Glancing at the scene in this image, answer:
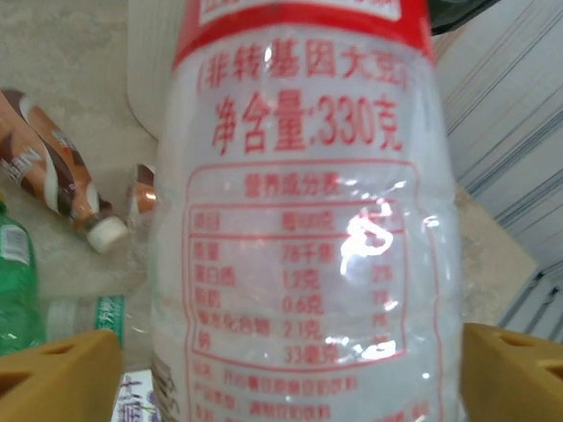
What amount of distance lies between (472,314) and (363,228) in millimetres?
480

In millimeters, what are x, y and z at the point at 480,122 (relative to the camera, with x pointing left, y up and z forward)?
(-350, 156, 654)

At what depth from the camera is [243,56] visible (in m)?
0.067

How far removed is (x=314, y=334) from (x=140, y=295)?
0.818ft

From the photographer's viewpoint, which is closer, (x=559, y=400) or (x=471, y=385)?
(x=559, y=400)

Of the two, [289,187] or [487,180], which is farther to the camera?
[487,180]

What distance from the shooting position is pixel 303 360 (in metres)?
0.061

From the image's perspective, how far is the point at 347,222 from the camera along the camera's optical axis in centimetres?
6.3

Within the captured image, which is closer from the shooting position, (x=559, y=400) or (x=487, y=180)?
(x=559, y=400)

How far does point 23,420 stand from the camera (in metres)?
0.064

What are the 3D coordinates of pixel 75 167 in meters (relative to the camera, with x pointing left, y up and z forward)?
(0.179, 0.038, 0.321)

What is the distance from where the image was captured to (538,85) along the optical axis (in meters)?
0.576

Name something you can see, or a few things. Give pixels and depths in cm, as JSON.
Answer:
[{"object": "brown bottle", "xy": [48, 170], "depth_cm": 30.7}]

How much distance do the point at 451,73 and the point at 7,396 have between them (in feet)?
2.465

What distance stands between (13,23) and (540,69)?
2.447ft

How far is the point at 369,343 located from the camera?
6.3 cm

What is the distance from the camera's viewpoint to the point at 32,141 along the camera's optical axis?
1.007 ft

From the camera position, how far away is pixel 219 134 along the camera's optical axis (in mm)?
68
